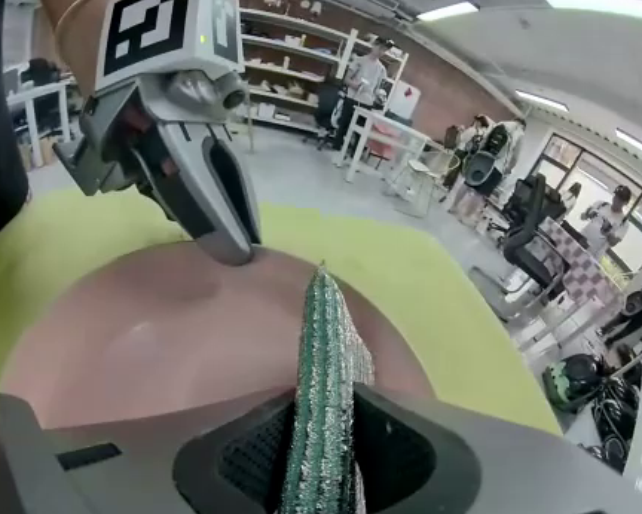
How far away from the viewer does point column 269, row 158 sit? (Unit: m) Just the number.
2.589
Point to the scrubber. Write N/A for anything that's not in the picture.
column 324, row 404
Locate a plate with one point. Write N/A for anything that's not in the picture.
column 140, row 332
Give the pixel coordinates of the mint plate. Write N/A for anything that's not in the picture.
N/A
